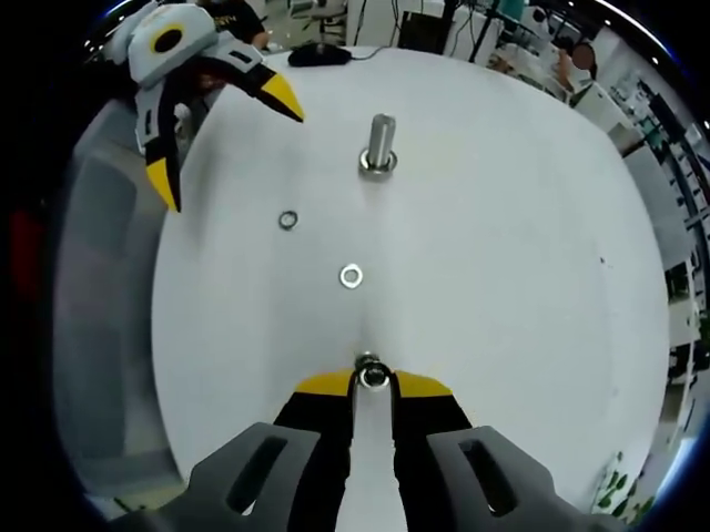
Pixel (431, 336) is 0 millimetres above the table.
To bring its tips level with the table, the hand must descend 47 millimetres.
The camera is 183 millimetres above the table.
